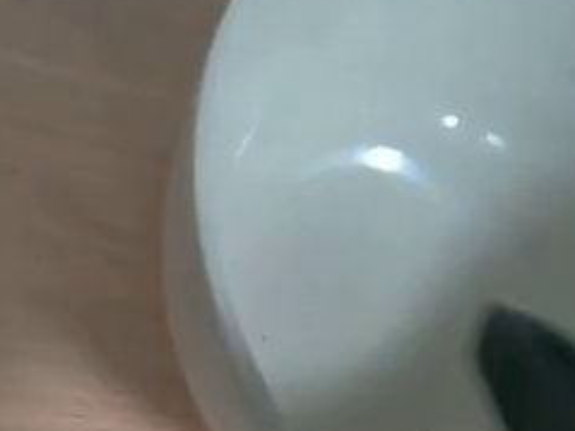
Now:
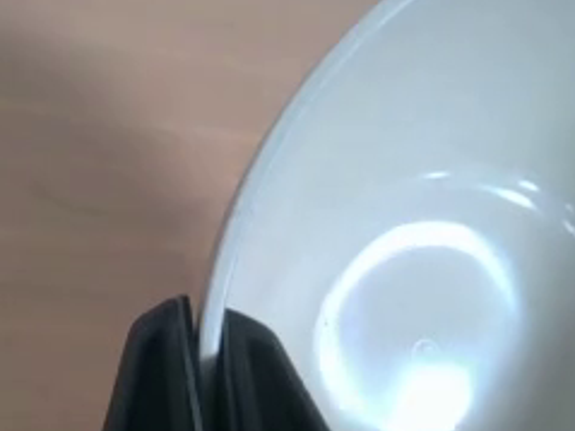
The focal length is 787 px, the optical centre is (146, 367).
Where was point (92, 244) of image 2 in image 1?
[124, 326]
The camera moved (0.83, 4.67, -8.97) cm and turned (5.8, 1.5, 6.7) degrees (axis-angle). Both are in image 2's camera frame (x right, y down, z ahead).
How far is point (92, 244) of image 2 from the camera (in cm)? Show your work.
Same point in image 1: (124, 326)
Lens distortion: small
Without the rotation = (124, 326) rotated by (-5.8, -1.5, -6.7) degrees = (103, 410)
Parallax in y = 410 - 244 = 166 px
Pixels from centre = 410 - 367 = 43 px
Depth = (focal length * move down - pixels from centre * move ahead) / parallax = (787 * 4.67 - 43 * (-8.97)) / 166 = (3675.29 - (-385.71)) / 166 = 4061 / 166 = 24.5 cm
